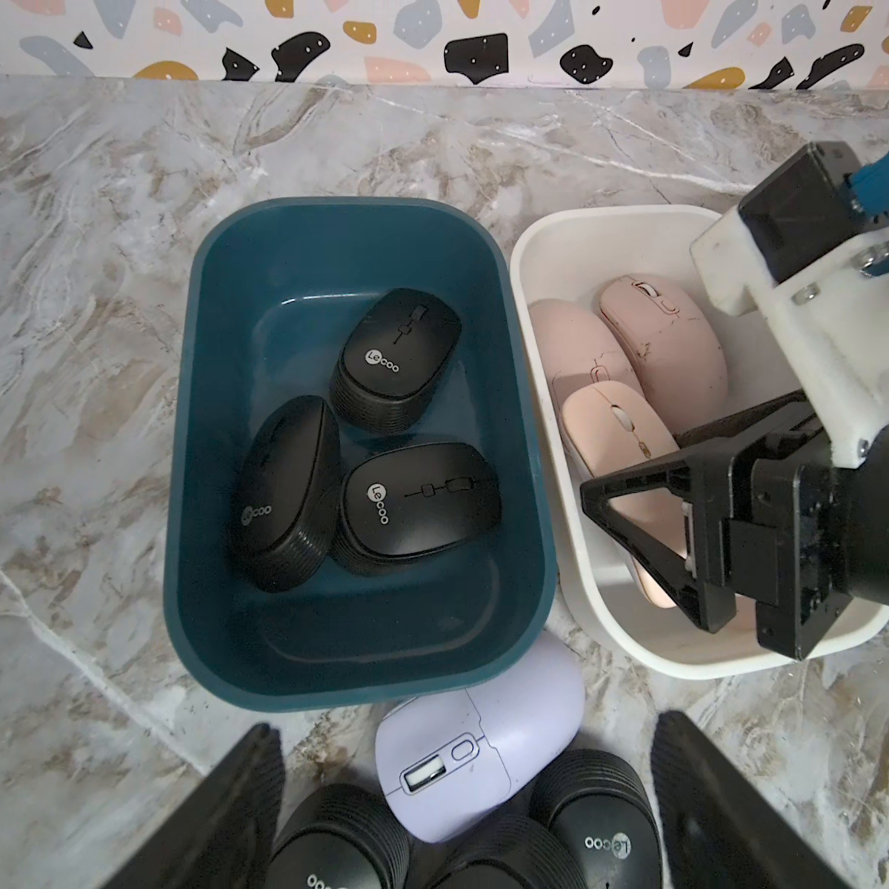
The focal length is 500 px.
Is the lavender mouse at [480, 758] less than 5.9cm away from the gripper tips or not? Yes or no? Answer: no
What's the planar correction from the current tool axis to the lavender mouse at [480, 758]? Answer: 0.9cm right and 11.9cm down
